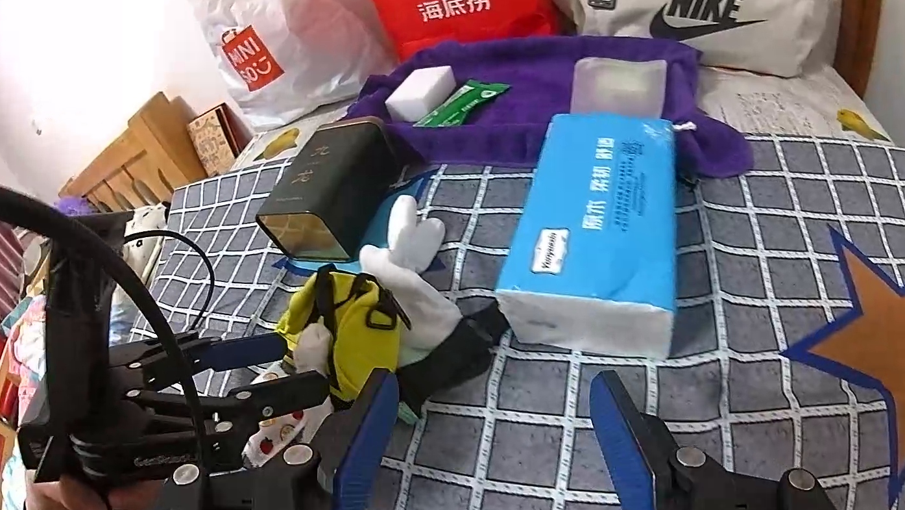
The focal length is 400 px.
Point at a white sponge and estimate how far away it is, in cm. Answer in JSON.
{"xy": [426, 86], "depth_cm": 39.6}
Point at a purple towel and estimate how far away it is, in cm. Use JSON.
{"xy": [509, 127], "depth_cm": 30.5}
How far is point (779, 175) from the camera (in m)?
0.255
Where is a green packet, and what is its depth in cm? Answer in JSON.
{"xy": [451, 113], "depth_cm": 38.7}
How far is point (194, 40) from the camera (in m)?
0.589
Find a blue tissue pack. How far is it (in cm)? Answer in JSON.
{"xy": [588, 277], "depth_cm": 18.4}
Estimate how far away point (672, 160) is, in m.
0.221
